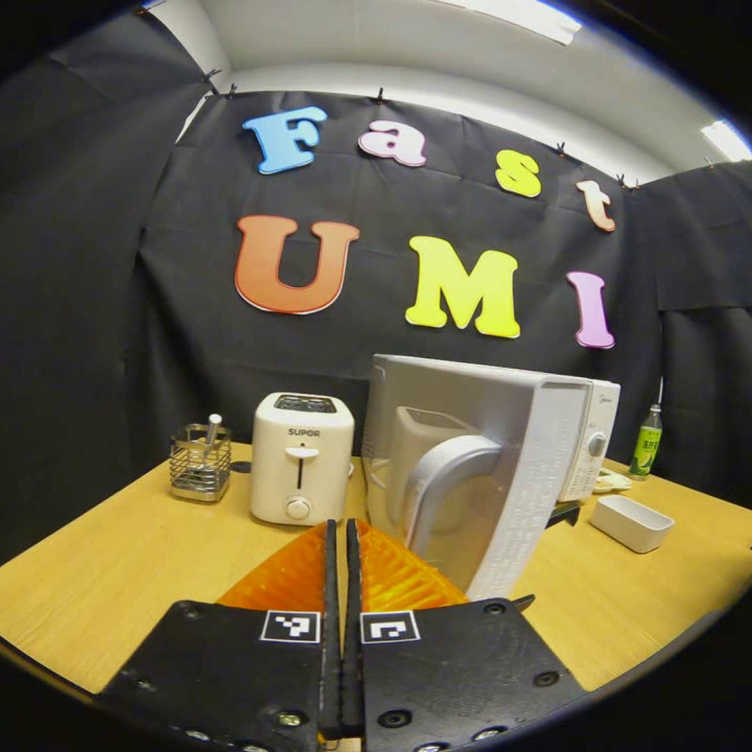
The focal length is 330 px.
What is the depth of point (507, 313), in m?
0.854
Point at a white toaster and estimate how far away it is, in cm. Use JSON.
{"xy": [303, 421], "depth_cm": 36.0}
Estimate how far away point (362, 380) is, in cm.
80.1
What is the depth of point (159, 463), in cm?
72.6
